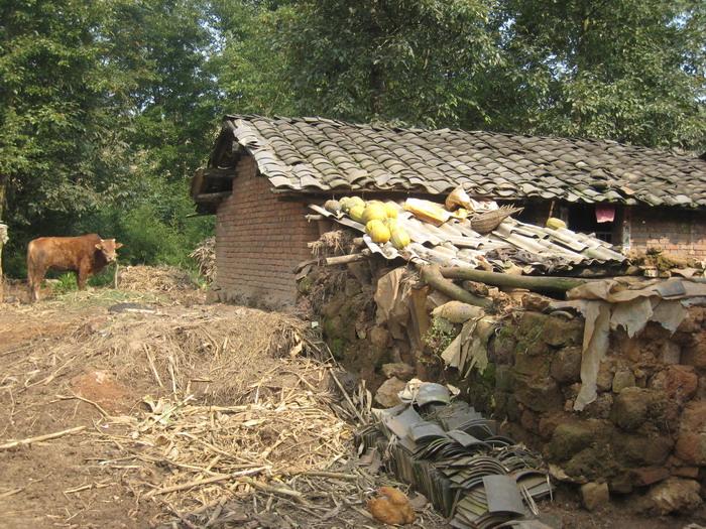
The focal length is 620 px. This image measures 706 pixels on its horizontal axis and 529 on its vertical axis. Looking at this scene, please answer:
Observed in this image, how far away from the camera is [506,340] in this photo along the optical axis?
4605 mm

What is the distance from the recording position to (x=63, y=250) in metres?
14.5

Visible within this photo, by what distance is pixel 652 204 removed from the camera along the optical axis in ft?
35.0

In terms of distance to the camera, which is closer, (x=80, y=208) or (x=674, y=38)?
(x=80, y=208)

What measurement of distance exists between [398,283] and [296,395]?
5.49 ft

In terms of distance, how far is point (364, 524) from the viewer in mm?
4297

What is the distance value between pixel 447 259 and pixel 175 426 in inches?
126

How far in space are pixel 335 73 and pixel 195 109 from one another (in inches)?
527

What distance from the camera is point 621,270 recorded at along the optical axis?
5930mm

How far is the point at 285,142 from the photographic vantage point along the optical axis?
34.2 ft

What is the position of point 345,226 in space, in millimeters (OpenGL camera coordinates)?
(-103, 520, -8352)

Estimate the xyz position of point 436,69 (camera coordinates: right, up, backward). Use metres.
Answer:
(2.41, 5.67, -17.81)

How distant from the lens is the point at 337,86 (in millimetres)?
17109

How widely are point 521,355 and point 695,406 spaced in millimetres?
1090

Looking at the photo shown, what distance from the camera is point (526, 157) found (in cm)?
1191

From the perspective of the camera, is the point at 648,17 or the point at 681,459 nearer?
the point at 681,459

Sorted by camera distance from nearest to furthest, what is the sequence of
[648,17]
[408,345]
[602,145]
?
[408,345] → [602,145] → [648,17]

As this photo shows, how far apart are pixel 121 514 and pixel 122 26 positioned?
2178 centimetres

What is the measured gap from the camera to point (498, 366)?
183 inches

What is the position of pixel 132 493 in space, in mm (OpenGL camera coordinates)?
(-1703, -1769, -4754)

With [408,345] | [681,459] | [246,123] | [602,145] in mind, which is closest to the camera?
[681,459]

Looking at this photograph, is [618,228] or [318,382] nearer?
[318,382]

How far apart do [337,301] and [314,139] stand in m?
4.22
